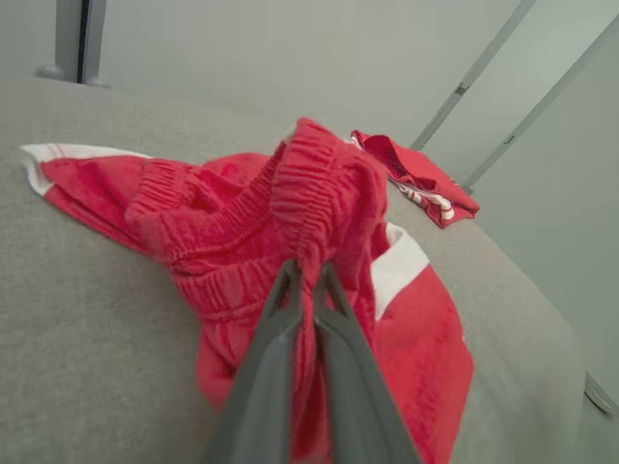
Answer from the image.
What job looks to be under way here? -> Picking up or handling cloth
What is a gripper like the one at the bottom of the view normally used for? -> Grasping and moving objects
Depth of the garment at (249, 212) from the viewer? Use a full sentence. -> Seen from the camera, the garment at (249, 212) lies at a depth of 145 mm.
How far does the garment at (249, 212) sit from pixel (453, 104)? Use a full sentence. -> Going straight from pixel (453, 104) to the garment at (249, 212) covers 1169 mm.
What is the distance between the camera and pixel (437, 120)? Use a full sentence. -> By my estimate, pixel (437, 120) is 1115 mm from the camera.
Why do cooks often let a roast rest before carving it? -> Resting helps the meat hold on to its juices when it is cut.
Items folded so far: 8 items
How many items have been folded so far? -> So far, 8 items have been folded.
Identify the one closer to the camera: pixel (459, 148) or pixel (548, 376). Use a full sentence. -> From the camera's viewpoint, the closer of pixel (459, 148) and pixel (548, 376) is pixel (548, 376).
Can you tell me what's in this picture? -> A gripper is pinching a crumpled red cloth item with white trim on a grey surface, with another red cloth item lying behind it.
